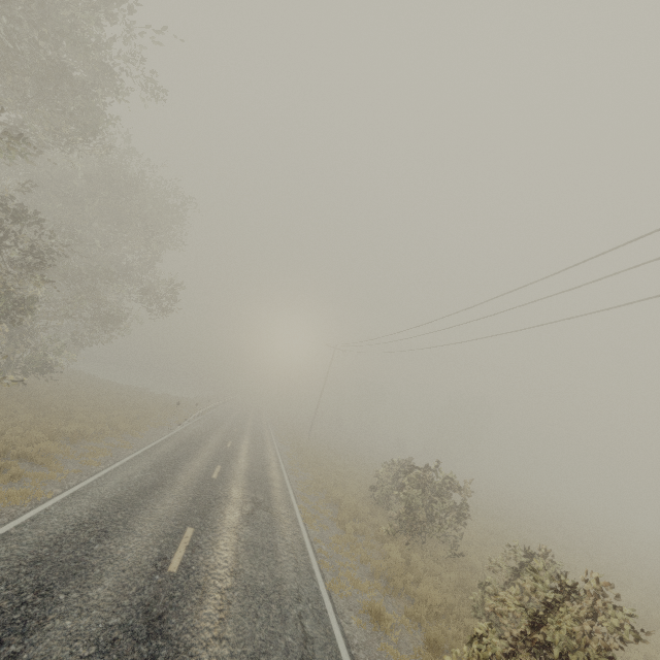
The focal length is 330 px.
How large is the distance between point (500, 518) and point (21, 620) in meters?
27.4

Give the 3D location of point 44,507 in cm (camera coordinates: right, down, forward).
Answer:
(-718, 448, 831)

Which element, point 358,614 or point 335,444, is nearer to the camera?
point 358,614

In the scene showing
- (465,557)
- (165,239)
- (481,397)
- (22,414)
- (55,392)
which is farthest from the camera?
(481,397)

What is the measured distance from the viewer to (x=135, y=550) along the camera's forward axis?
7.45 metres

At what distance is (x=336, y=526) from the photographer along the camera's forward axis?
1343 cm

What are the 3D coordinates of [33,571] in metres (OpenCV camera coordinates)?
(-5.38, 4.39, 5.98)

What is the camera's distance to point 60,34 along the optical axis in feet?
35.0

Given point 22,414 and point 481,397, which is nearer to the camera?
point 22,414

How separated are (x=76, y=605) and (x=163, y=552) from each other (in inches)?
90.6

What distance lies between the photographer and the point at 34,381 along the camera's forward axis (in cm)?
2530

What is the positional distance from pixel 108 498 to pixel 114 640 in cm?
565

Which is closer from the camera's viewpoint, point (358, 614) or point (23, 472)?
point (358, 614)

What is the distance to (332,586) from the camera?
853 centimetres

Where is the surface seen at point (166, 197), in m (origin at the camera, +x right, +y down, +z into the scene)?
(-13.05, -10.58, 26.34)

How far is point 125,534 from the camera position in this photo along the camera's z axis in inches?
313

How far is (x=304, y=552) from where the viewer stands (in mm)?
10008

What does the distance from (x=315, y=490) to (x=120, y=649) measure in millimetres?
13981

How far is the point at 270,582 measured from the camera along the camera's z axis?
7.82 meters

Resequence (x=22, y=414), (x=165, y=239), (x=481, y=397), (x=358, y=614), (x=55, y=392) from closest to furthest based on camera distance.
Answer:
1. (x=358, y=614)
2. (x=22, y=414)
3. (x=55, y=392)
4. (x=165, y=239)
5. (x=481, y=397)
